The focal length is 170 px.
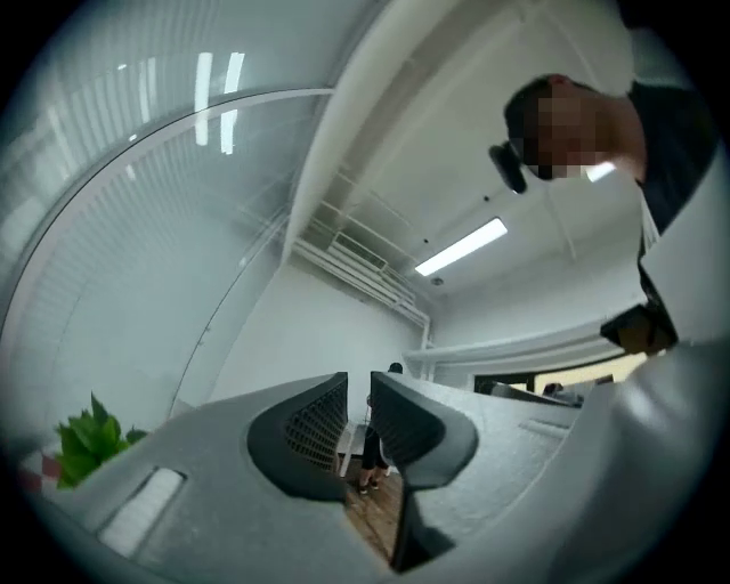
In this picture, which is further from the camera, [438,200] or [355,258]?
[355,258]

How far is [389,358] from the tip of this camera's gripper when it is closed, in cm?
333.7

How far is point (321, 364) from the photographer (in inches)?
96.15

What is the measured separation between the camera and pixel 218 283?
0.87 meters

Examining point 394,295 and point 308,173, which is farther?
point 394,295

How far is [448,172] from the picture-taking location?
65.57 inches

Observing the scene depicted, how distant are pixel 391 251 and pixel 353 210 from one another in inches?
37.88

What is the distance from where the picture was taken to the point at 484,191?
167.9 centimetres

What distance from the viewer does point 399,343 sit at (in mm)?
3454

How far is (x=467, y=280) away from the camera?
2993mm

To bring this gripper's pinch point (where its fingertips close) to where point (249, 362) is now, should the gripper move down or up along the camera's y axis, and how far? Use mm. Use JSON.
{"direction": "down", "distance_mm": 845}

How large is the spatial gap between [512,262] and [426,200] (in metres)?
1.84

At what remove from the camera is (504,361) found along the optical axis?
201.6cm

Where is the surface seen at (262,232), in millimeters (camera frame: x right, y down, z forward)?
(-772, -460, 1163)

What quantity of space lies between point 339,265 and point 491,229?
207.0 cm

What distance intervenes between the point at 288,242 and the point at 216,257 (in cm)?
143.4

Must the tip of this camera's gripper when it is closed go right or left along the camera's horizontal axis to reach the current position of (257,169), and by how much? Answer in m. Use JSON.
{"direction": "left", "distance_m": 0.515}

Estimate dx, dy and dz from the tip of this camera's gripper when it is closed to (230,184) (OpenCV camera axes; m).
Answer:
(-0.558, -0.501, 0.425)

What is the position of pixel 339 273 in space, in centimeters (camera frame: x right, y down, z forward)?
(-40.8, -31.5, 278.4)

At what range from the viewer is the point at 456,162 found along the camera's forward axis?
1.53m

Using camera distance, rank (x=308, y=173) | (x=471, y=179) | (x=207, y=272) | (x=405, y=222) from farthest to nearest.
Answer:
1. (x=405, y=222)
2. (x=471, y=179)
3. (x=308, y=173)
4. (x=207, y=272)

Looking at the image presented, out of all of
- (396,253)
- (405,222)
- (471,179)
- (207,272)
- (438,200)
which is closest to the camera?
(207,272)

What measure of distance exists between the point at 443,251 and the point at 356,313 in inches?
72.78

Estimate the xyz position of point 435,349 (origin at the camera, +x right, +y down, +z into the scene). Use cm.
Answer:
(118.7, 96.1, 268.2)

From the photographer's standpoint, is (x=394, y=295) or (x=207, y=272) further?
(x=394, y=295)

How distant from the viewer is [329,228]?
8.601 ft

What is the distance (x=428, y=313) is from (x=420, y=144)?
126.35 inches
